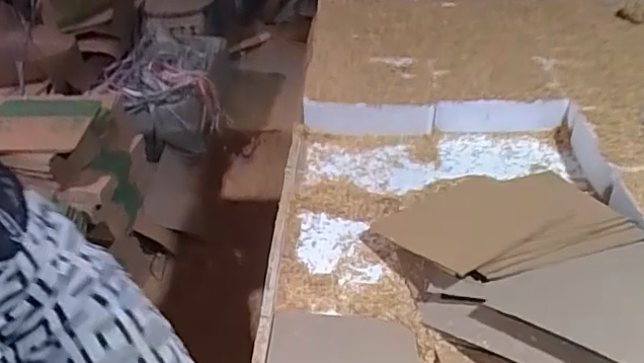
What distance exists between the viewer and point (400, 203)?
954 millimetres

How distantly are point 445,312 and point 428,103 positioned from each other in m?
0.48

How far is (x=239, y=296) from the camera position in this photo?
6.474 feet

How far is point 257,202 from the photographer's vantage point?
2.27 meters

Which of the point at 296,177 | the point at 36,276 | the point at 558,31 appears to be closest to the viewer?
the point at 36,276

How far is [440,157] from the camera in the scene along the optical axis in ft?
3.54

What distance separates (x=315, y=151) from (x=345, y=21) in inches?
17.10

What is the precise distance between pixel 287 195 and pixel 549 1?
892 millimetres

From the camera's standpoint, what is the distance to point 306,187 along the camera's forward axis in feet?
3.29

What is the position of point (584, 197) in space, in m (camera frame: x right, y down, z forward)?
(0.403, 0.024, 0.892)

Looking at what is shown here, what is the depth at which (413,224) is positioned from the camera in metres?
0.87

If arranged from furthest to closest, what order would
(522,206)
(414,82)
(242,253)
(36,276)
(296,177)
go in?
(242,253), (414,82), (296,177), (522,206), (36,276)

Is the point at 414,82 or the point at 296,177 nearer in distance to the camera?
the point at 296,177

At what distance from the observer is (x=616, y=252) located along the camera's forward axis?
77.7 cm

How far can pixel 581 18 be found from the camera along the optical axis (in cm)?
135.2

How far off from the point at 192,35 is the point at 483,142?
1.99 meters

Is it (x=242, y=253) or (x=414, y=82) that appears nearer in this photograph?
(x=414, y=82)

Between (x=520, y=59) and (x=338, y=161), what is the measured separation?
1.485 ft

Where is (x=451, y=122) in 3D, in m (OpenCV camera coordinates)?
(0.249, -0.114, 1.122)

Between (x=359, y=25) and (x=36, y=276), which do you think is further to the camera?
(x=359, y=25)

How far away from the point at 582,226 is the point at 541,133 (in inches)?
13.24

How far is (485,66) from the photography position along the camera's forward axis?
1.20m

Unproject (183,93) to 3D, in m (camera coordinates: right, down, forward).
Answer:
(-0.559, -0.354, 2.355)
